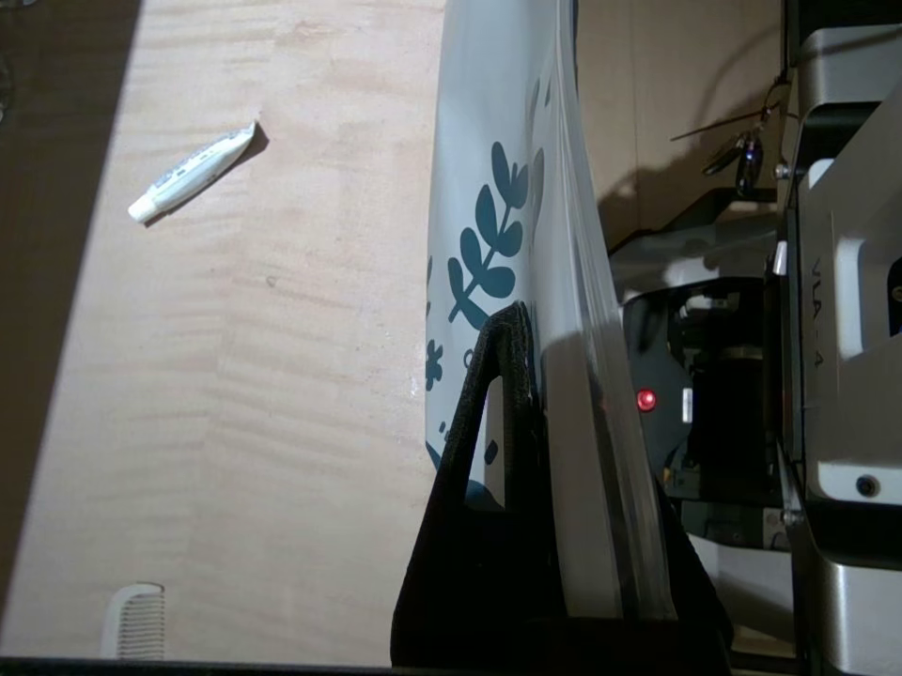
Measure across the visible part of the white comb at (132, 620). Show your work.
True size ≈ 2.6 cm
Opposite edges: (105, 619), (165, 622)
Apparent size = sqrt((165 - 105)^2 + (622 - 619)^2) = 60 px
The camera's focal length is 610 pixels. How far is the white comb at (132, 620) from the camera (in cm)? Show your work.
Depth = focal length * true size / apparent size = 610 * 2.6 / 60 = 26.4 cm
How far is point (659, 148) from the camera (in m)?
1.078
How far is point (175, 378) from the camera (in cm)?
27.3
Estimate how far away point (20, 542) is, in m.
0.266
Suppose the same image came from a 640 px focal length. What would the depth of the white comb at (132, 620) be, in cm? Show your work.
Depth = focal length * true size / apparent size = 640 * 2.6 / 60 = 27.7 cm
